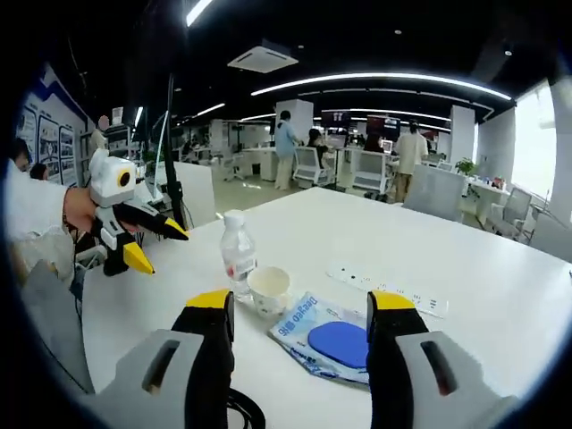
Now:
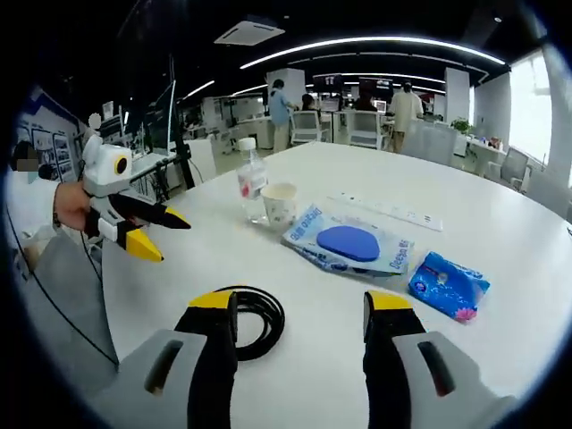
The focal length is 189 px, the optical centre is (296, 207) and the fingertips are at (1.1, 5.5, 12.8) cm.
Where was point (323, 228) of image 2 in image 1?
[317, 324]
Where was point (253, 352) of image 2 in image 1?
out of view
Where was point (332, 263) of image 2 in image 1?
[322, 369]
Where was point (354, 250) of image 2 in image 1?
[348, 356]
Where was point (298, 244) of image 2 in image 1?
[286, 342]
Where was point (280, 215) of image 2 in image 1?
[268, 308]
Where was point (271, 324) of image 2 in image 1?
[250, 424]
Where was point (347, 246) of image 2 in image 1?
[340, 350]
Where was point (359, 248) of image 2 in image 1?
[354, 354]
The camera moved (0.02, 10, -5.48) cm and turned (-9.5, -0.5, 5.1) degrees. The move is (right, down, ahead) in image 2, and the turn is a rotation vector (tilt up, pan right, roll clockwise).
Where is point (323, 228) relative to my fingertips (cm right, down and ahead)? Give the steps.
Match in image 1: (317, 324)
Lens distortion: too large to triangulate
Estimated depth ≈ 34.6 cm
Right of the camera = (x − centre x) × depth / focal length = (323 − 296) × 34.6 / 189 = 4.9 cm
Down from the camera = (y − centre y) × depth / focal length = (228 − 207) × 34.6 / 189 = 3.8 cm
From the fingertips = (right, down, depth) − fingertips = (4.9, 3.8, 34.6) − (1.1, 5.5, 12.8) = (3.8, -1.7, 21.8) cm
Between the fingers? no
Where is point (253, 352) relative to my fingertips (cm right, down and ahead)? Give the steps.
Match in image 1: out of view, so can't triangulate
Estimated depth ≈ 15.4 cm
Right of the camera ≈ -4.7 cm
Down from the camera ≈ 15.5 cm
From the fingertips = (right, down, depth) − fingertips = (-4.7, 15.5, 15.4) − (1.1, 5.5, 12.8) = (-5.8, 10.0, 2.6) cm
Between the fingers? no
